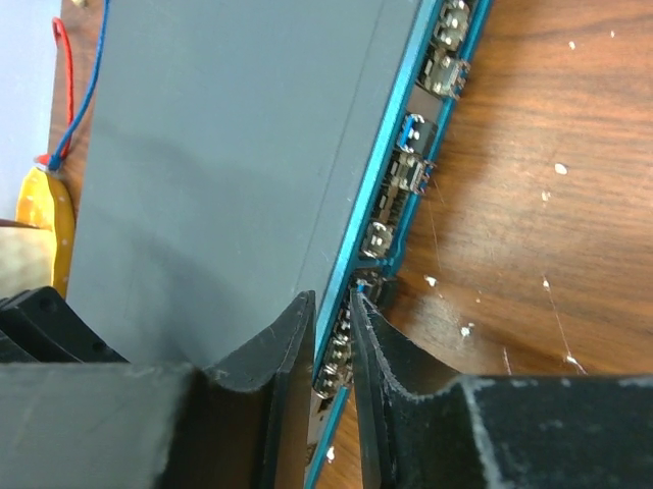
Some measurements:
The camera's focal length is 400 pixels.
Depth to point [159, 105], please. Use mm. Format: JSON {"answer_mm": 248}
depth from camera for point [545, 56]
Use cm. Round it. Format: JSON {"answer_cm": 15}
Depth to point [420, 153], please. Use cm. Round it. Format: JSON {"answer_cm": 15}
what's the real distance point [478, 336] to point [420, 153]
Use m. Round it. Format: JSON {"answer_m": 0.08}
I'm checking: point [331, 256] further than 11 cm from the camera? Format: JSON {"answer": true}
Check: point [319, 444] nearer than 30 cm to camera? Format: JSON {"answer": true}
